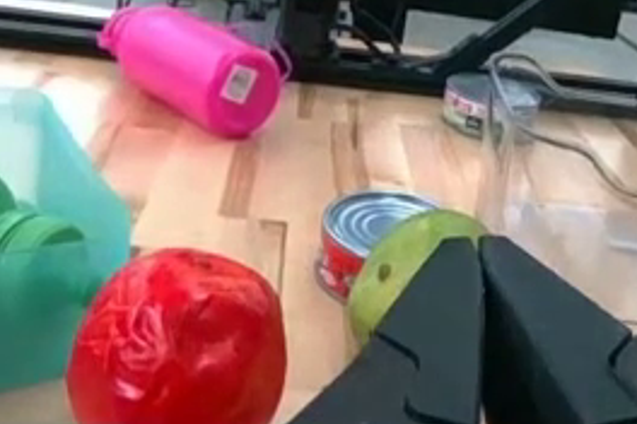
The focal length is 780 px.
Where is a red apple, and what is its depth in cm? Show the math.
Position in the image: (177, 364)
Edge pixels: (76, 339), (285, 339)
Apparent span = 285 − 76 = 209 px
Actual span ≈ 7.4 cm
Distance from the camera = focal length × actual span ÷ apparent span = 780 × 7.4 ÷ 209 = 27.6 cm
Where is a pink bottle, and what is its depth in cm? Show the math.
Position in the image: (189, 61)
Edge pixels: (169, 103), (213, 25)
Apparent span = √((213 − 169)² + (103 − 25)²) = 90 px
Actual span ≈ 6.8 cm
Distance from the camera = focal length × actual span ÷ apparent span = 780 × 6.8 ÷ 90 = 58.9 cm
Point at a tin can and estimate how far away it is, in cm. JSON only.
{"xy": [360, 218], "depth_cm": 43.8}
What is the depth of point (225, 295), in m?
0.279
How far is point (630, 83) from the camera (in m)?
0.860
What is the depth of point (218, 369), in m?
0.266
